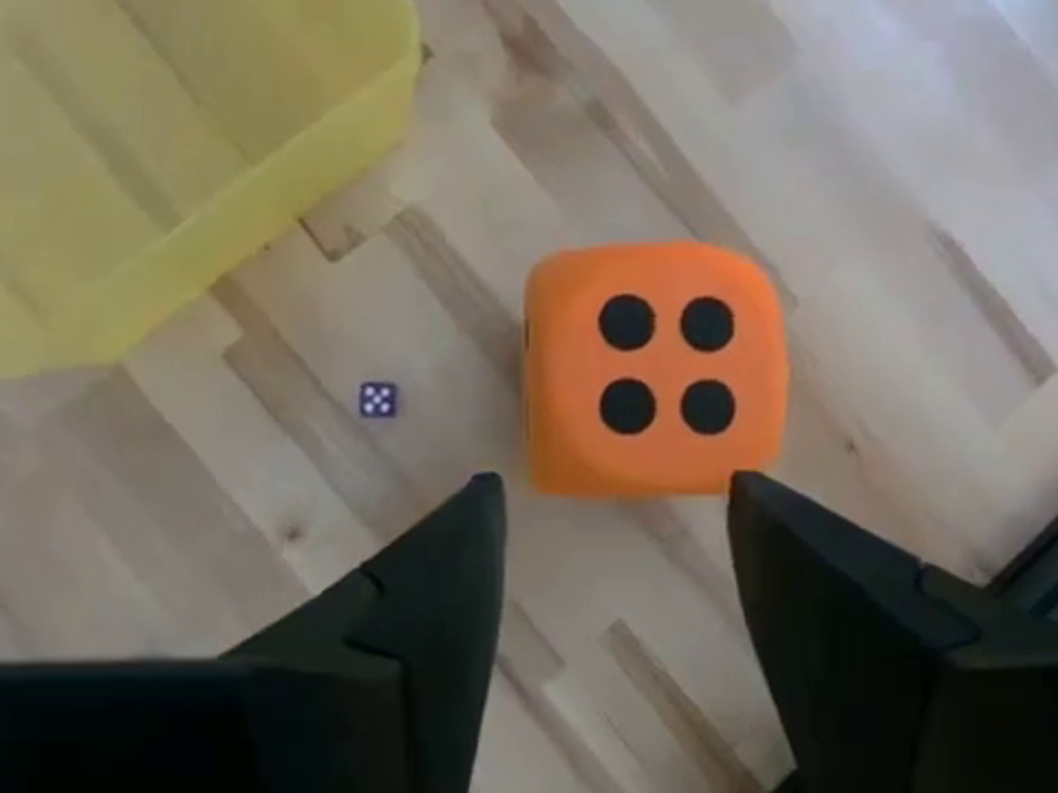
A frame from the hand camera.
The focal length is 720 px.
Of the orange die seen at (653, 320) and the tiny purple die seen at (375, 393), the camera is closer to the orange die.
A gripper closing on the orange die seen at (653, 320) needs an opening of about 8.2 cm.
